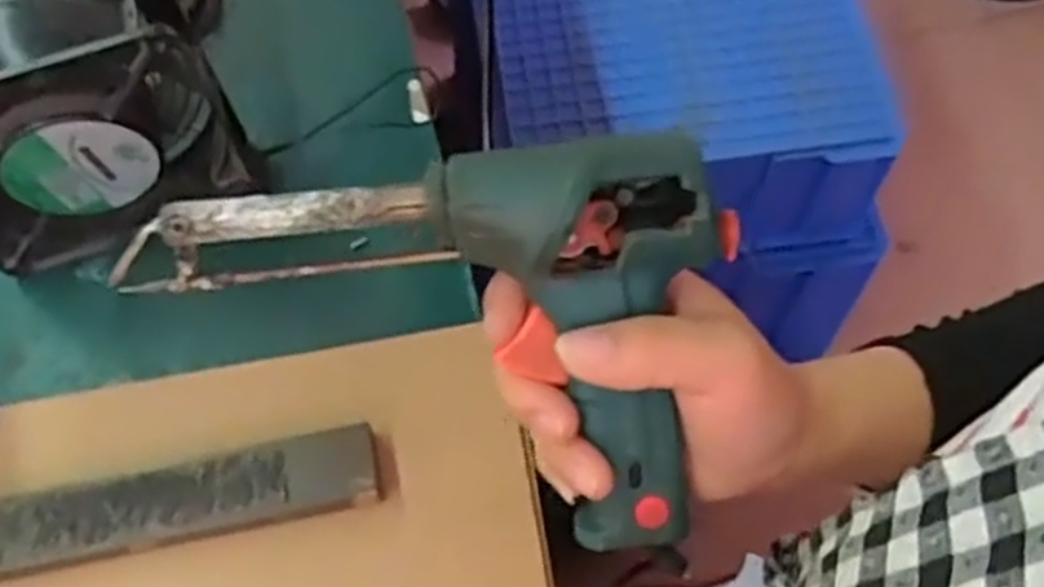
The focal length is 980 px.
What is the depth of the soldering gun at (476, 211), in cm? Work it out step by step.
Edges: (141, 226), (690, 530)
Actual span ≈ 20.9 cm
Span in the image = √((690 − 141)² + (530 − 226)²) = 628 px
Depth = focal length × actual span ÷ span in the image = 980 × 20.9 ÷ 628 = 32.6 cm
